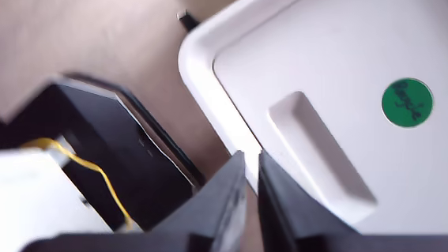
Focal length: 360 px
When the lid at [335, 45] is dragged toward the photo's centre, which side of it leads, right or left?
Left.
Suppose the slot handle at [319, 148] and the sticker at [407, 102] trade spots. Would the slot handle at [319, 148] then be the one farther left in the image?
No.
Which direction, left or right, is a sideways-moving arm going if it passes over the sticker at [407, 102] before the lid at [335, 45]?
Left.
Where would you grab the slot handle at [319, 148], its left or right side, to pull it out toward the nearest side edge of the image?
Right.
